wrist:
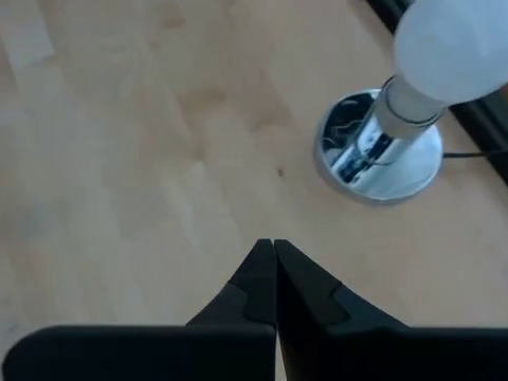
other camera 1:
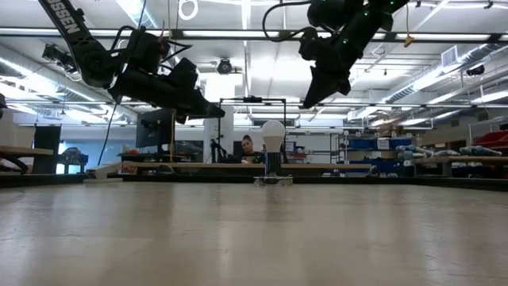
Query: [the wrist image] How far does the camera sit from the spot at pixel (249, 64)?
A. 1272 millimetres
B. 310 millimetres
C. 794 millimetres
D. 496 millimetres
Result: B. 310 millimetres
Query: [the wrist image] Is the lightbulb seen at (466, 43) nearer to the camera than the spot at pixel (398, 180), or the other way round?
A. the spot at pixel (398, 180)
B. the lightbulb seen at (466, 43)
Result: B. the lightbulb seen at (466, 43)
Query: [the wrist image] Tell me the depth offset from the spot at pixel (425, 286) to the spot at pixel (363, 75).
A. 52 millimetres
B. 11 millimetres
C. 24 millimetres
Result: A. 52 millimetres
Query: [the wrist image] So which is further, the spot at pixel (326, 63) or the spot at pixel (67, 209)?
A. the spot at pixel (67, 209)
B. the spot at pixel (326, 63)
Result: B. the spot at pixel (326, 63)
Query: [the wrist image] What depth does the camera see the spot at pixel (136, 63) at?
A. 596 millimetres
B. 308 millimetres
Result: B. 308 millimetres
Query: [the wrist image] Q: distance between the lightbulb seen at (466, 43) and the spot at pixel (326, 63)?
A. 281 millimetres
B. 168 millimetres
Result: B. 168 millimetres
